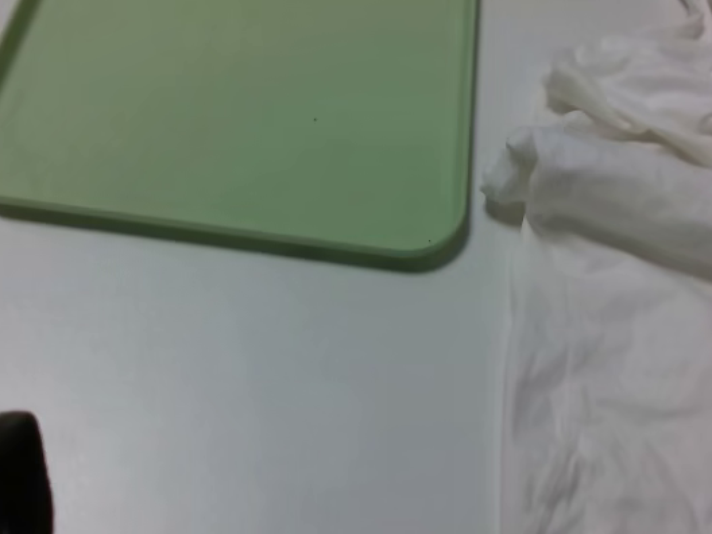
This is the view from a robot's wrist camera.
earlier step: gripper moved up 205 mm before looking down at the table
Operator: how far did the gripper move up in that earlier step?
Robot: 205 mm
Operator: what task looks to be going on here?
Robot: possibly handling or folding a cloth
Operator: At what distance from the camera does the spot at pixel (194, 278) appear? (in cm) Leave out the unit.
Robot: 40.3
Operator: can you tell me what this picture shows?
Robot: a green tray-like board and a crumpled white cloth lie on a pale surface, with a dark object poking in at the lower left edge.
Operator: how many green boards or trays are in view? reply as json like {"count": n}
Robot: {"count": 1}
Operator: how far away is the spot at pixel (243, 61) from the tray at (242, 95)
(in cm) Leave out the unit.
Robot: 2.6
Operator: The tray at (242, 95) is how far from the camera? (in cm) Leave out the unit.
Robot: 46.0
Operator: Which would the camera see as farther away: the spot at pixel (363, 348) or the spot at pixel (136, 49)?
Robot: spot at pixel (136, 49)
